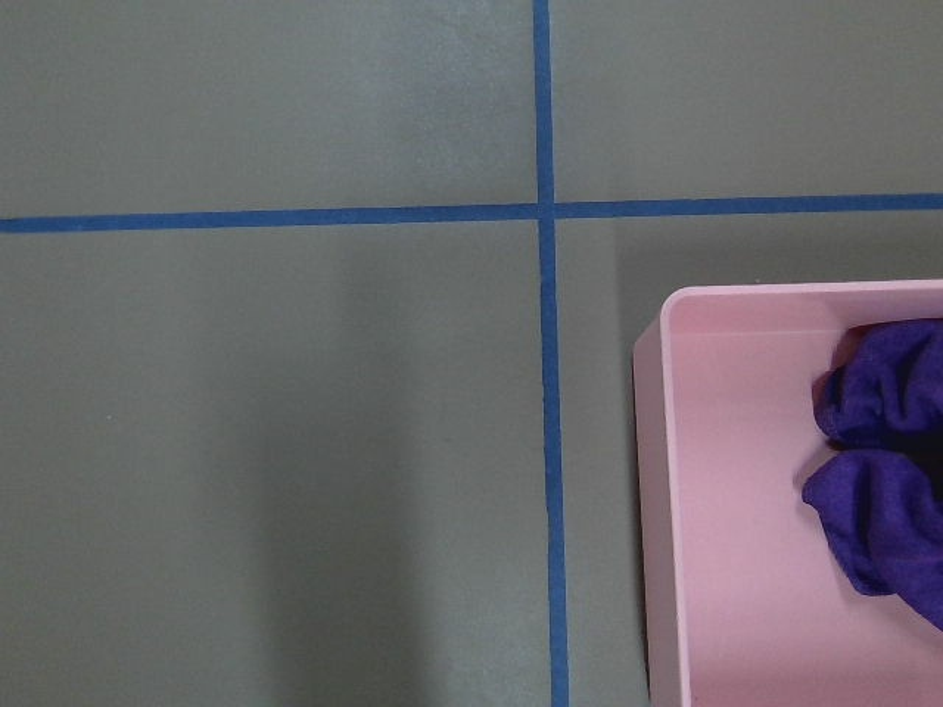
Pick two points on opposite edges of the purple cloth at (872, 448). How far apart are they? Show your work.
Real size ≈ 15.3 cm
Edge pixels: (872, 324), (872, 595)
Apparent size = 595 - 324 = 271 px
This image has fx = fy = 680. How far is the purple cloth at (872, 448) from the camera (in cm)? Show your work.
Depth = focal length * real size / apparent size = 680 * 15.3 / 271 = 38.4 cm
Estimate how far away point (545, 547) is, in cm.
40.2
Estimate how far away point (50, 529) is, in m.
0.408
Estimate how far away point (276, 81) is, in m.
0.432
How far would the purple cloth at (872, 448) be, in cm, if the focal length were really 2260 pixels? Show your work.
Depth = focal length * real size / apparent size = 2260 * 15.3 / 271 = 127.6 cm
